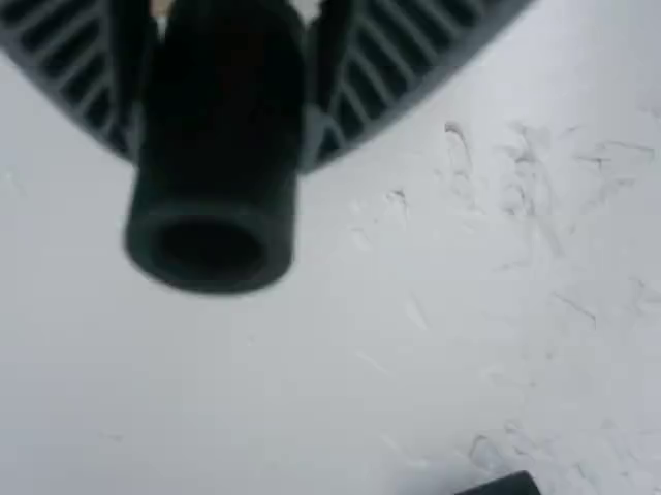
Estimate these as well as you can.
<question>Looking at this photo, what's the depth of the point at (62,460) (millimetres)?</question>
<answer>237mm</answer>
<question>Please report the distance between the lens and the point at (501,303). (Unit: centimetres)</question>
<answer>23.9cm</answer>
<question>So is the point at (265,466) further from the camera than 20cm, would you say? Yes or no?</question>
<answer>Yes</answer>
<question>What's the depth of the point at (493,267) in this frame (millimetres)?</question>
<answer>240mm</answer>
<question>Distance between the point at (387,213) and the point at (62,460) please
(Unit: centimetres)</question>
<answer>20.8cm</answer>
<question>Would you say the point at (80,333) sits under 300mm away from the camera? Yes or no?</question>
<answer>Yes</answer>
